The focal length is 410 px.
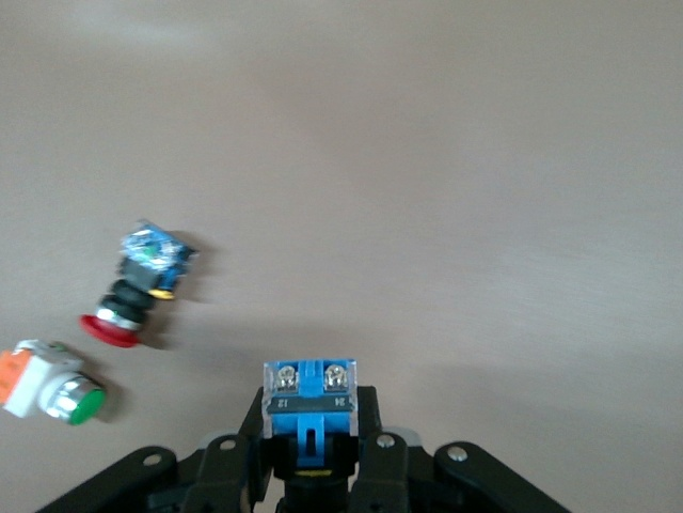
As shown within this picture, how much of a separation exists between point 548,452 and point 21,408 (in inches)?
12.86

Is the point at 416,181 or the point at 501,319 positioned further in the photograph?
the point at 416,181

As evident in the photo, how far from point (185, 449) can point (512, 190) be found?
276 mm

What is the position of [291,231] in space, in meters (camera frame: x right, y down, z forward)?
(-0.036, -0.019, 0.286)

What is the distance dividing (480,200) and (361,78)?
12.3 cm

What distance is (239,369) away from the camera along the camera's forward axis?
0.275 meters

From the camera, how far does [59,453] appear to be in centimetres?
27.9

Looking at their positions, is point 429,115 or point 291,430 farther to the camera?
point 429,115

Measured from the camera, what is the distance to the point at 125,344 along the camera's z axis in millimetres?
267

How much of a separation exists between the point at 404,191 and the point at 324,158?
0.061 meters

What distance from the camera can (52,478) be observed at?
0.277 m

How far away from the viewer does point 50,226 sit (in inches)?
12.09

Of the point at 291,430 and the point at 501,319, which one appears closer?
the point at 291,430

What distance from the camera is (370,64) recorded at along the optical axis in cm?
29.9

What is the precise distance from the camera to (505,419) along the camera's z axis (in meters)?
0.252

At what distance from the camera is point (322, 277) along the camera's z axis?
279 mm

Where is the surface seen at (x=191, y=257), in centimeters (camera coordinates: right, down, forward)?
(-10.6, -0.1, 28.6)

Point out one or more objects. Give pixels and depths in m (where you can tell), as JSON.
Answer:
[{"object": "red-capped switch", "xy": [137, 283], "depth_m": 0.260}, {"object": "blue-backed button", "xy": [310, 408], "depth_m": 0.121}, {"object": "orange block", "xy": [13, 372]}]
